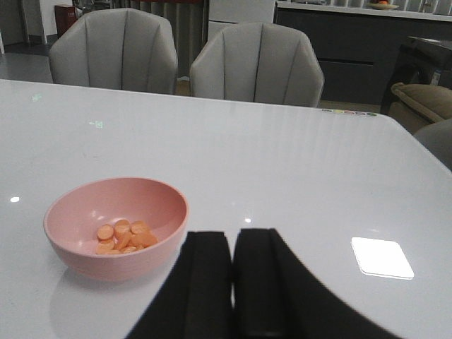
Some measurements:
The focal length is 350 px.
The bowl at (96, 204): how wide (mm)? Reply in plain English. I'd say 122 mm.
